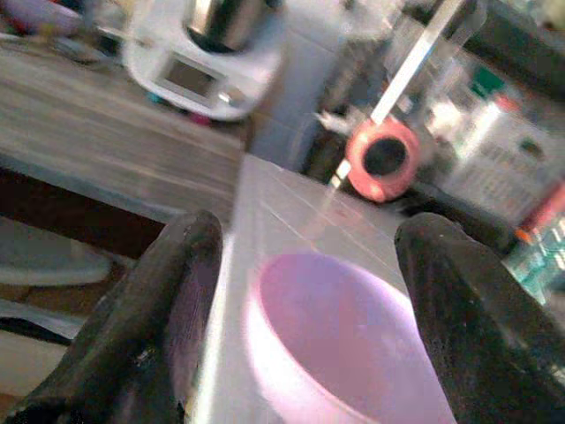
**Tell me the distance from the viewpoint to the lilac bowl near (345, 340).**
Depth: 9.1 inches.

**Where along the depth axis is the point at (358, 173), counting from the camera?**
I'd say 26.5 inches.

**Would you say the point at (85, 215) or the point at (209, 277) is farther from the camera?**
I'd go with the point at (85, 215).

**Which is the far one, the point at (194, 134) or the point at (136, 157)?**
The point at (194, 134), I'd say.

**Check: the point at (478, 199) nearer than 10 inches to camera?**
no

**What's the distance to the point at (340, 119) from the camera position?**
I'd estimate 31.2 inches.

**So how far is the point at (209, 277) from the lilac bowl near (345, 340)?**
About 6.7 inches.

